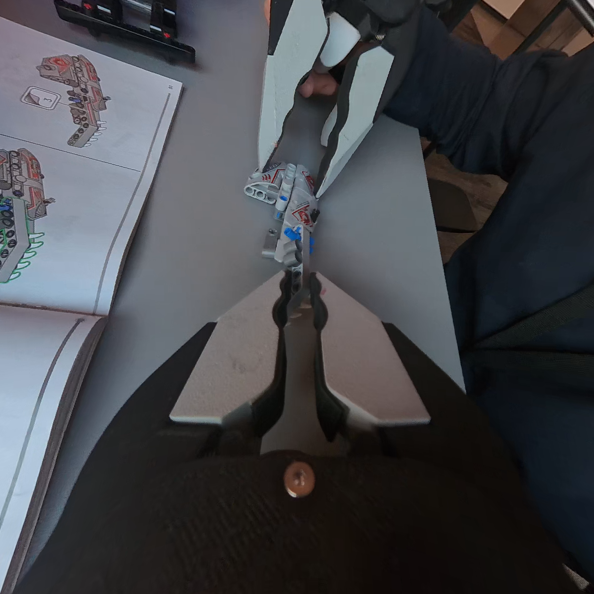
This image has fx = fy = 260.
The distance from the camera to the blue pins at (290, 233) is 15 cm.
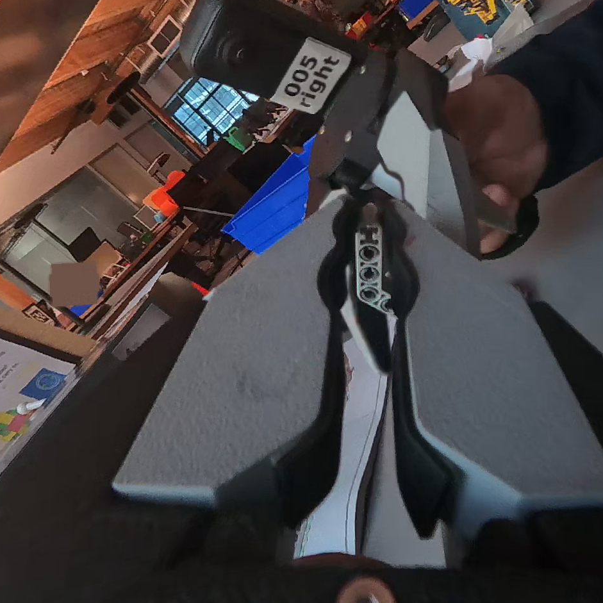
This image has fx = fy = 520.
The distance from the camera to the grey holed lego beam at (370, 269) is 14 cm.
